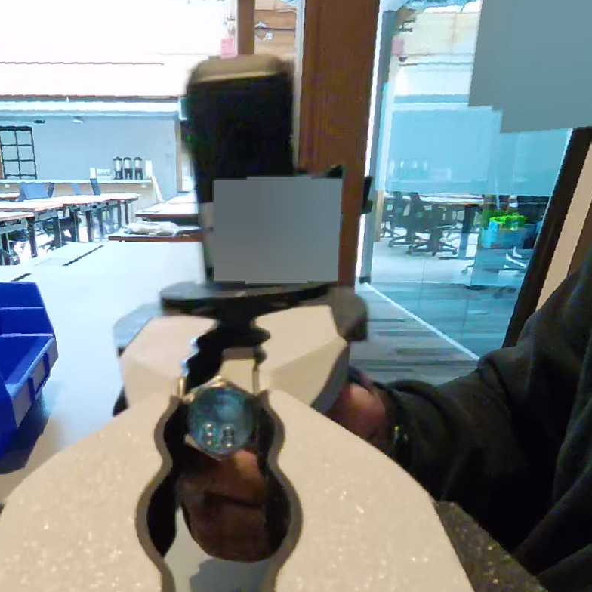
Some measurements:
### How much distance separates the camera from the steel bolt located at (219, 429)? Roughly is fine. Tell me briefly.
Roughly 5in from the viewpoint.

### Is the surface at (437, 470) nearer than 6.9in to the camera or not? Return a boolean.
False

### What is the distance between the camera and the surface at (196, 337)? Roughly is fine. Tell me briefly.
8in.

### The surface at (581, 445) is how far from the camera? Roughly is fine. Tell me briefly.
That's 12in.

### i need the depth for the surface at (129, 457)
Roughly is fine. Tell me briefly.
About 4in from the camera.

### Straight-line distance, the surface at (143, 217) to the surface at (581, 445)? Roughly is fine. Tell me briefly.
173in

